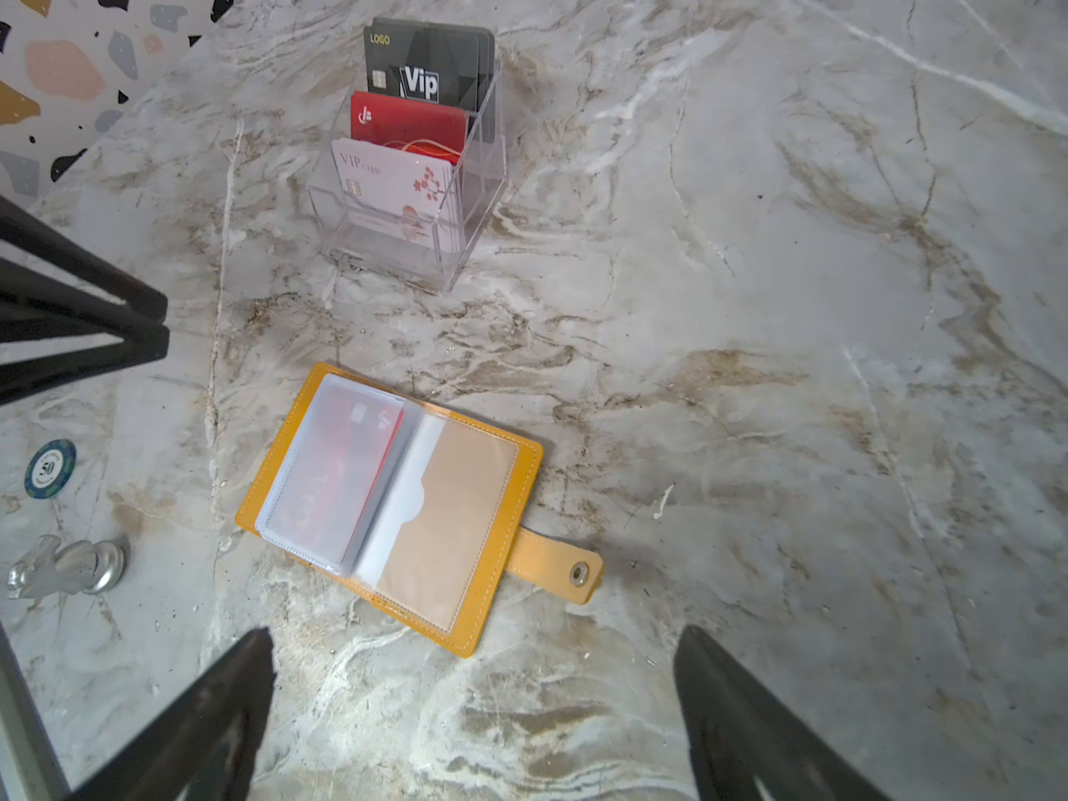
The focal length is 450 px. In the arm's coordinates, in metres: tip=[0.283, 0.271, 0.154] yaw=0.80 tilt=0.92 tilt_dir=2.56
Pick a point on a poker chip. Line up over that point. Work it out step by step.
Poker chip: at (51, 465)
Going straight down, the gripper lands at: (541, 631)
Error right in the picture ≈ -0.340 m
Error up in the picture ≈ 0.100 m
Picture right, in the arm's axes = (cos(yaw), sin(yaw)) = (cos(0.80), sin(0.80)) = (0.697, 0.717)
Picture up, in the arm's axes = (-sin(yaw), cos(yaw)) = (-0.717, 0.697)
Move = error right · picture right + error up · picture up = -0.340 · (0.697, 0.717) + 0.100 · (-0.717, 0.697) = (-0.309, -0.174) m
Target = tip + move = (0.283, 0.271) + (-0.309, -0.174) = (-0.026, 0.097) m
Distance to move = √((-0.309)² + (-0.174)²) = 0.355 m
Already lined up (within 0.02 m)? 0.355 ≥ 0.02, so no
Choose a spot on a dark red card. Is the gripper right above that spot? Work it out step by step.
Dark red card: at (402, 123)
Going straight down, the gripper lands at: (541, 631)
Error right in the picture ≈ -0.060 m
Error up in the picture ≈ 0.267 m
Picture right, in the arm's axes = (cos(yaw), sin(yaw)) = (cos(0.80), sin(0.80)) = (0.697, 0.717)
Picture up, in the arm's axes = (-sin(yaw), cos(yaw)) = (-0.717, 0.697)
Move = error right · picture right + error up · picture up = -0.060 · (0.697, 0.717) + 0.267 · (-0.717, 0.697) = (-0.233, 0.143) m
Target = tip + move = (0.283, 0.271) + (-0.233, 0.143) = (0.050, 0.414) m
Distance to move = √((-0.233)² + 0.143²) = 0.273 m
Lined up (within 0.02 m)? 0.273 ≥ 0.02, so no
